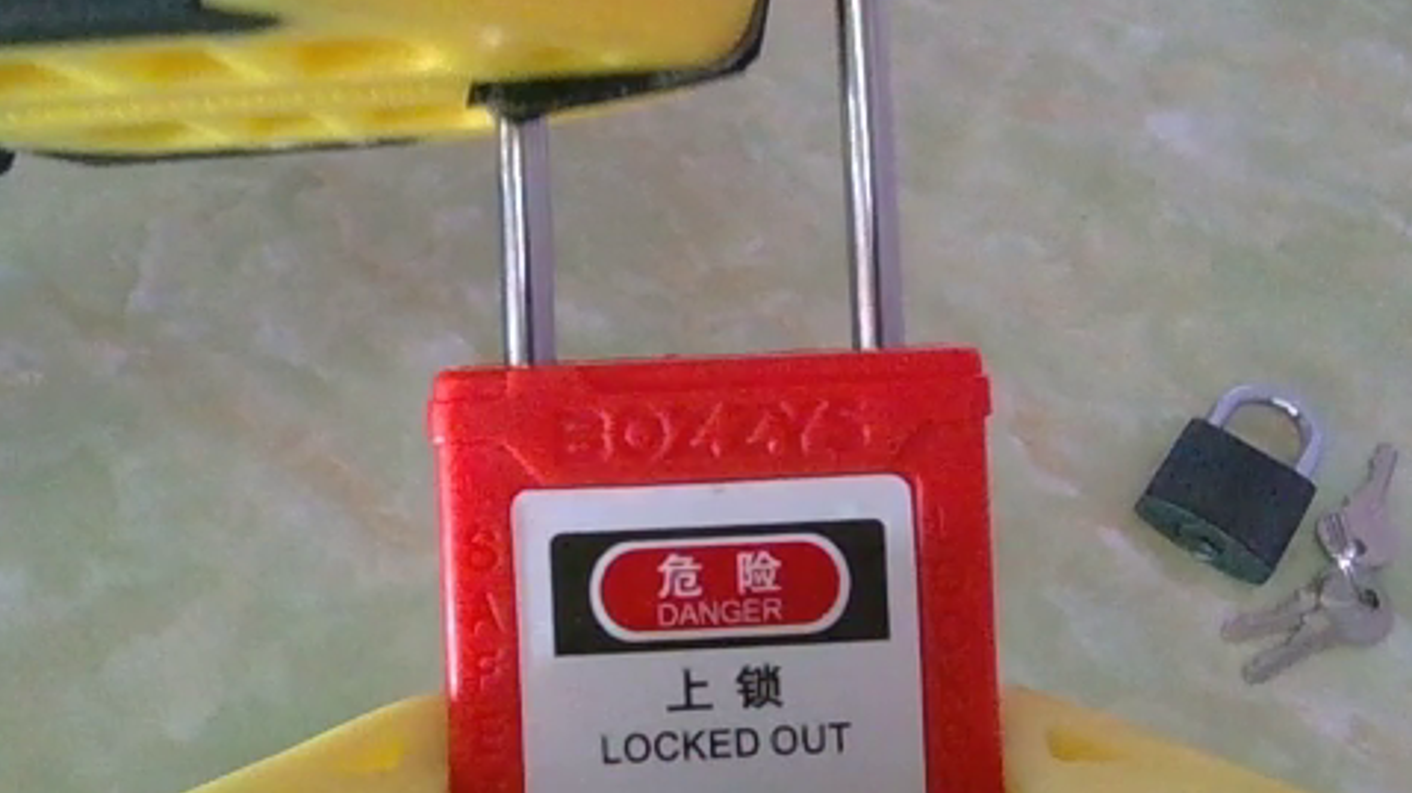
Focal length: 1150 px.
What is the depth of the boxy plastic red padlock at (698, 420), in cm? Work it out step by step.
Physical size ≈ 3.7 cm
Endpoints: (431, 432), (985, 408)
Size in pixels = √((985 − 431)² + (432 − 408)²) = 555 px
Distance = focal length × physical size / size in pixels = 1150 × 3.7 / 555 = 7.7 cm
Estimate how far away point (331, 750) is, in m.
0.077
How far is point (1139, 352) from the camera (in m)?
0.301
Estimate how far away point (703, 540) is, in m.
0.075
